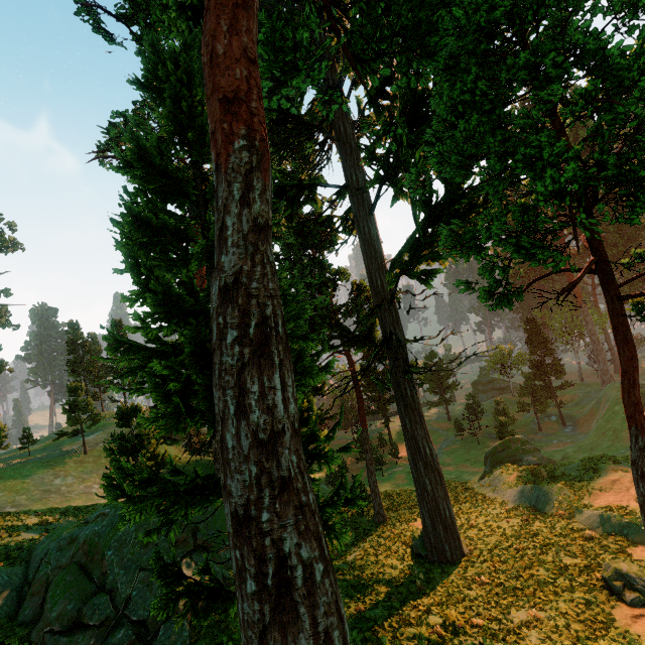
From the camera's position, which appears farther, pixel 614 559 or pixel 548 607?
pixel 614 559

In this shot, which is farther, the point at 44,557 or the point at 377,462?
the point at 377,462

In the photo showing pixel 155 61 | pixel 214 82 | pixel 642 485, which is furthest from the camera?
pixel 642 485

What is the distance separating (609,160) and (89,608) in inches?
751

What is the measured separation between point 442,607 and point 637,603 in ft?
21.1

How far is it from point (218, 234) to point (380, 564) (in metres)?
20.4

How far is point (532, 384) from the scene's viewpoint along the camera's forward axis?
48.6 meters

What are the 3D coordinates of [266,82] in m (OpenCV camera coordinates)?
(-1.23, -5.30, 7.11)

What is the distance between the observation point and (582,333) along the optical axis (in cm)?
5878

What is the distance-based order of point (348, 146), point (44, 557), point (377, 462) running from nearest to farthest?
point (44, 557)
point (348, 146)
point (377, 462)

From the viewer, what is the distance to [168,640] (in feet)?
33.5

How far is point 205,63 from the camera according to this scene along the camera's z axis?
12.7 feet

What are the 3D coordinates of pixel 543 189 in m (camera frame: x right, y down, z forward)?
(5.11, -3.06, 7.45)

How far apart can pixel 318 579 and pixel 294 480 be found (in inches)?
32.9

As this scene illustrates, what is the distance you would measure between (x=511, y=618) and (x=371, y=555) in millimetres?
9131

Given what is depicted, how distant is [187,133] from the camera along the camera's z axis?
736cm

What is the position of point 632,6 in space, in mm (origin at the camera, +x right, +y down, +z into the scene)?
(7151, -7290, 7441)

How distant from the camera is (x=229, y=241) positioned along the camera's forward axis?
3336 mm

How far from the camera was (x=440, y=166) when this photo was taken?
33.8ft

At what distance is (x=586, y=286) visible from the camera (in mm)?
72250

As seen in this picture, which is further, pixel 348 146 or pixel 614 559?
pixel 348 146

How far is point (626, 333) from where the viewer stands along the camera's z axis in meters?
10.1

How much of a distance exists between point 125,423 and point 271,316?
2590 centimetres
